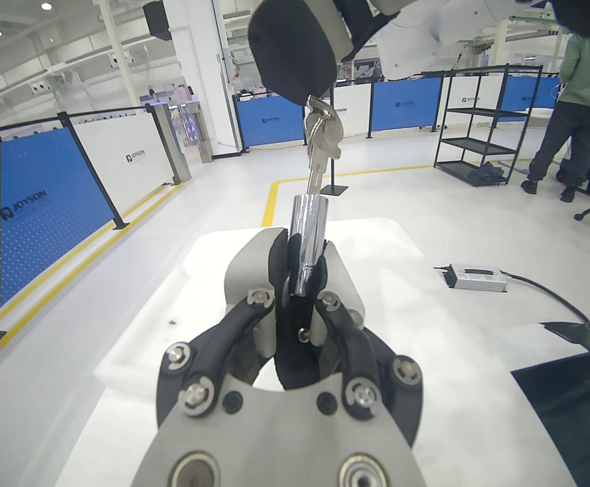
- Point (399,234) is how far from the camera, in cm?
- 57.3 centimeters
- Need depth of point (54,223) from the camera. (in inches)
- 69.0 inches
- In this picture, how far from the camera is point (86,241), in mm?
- 2228 millimeters
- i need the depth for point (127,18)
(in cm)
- 380.2 centimeters
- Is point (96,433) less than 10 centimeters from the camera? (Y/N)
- N
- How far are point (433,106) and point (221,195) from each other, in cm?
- 474.5 centimeters
